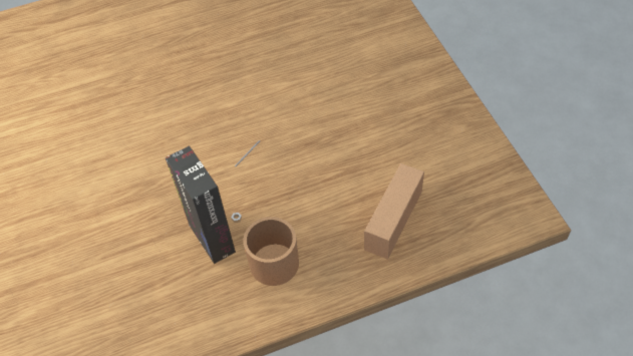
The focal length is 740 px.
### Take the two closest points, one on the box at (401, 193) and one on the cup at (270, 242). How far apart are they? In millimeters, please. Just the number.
92

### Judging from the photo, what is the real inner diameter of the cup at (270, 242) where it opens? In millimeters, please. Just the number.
61

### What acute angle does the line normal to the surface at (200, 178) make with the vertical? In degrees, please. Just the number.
0

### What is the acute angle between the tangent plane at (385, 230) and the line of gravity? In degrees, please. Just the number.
90

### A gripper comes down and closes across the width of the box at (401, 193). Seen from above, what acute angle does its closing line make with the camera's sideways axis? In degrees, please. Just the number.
30

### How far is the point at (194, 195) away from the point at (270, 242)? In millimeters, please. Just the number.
173

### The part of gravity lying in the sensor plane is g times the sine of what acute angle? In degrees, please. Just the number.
36

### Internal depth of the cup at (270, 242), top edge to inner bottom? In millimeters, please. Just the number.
64

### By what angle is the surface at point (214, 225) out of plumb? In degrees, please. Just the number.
0

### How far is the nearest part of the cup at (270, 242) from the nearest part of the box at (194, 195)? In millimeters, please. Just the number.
23

